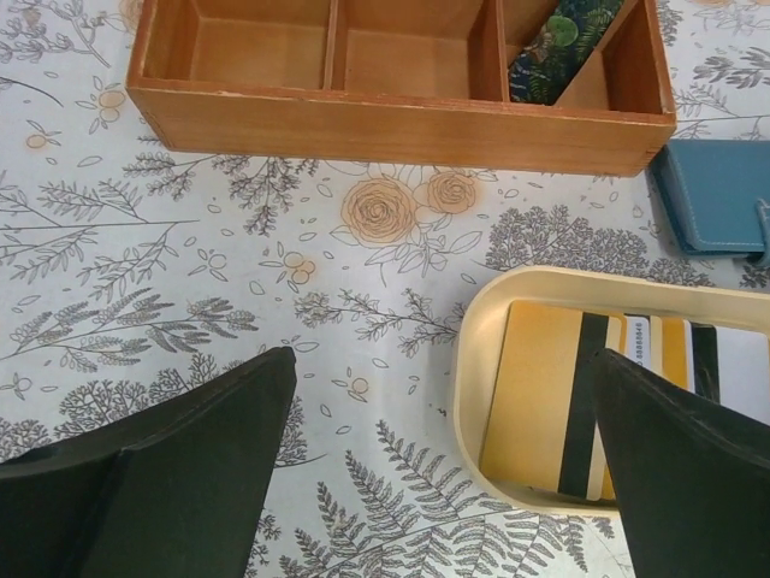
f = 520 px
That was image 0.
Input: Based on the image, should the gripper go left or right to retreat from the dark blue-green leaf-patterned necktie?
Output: left
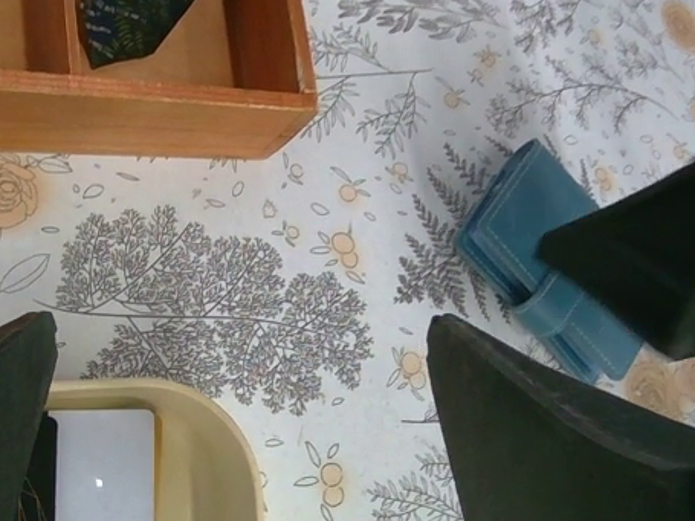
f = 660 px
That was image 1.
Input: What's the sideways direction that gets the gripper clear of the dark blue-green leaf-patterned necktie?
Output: right
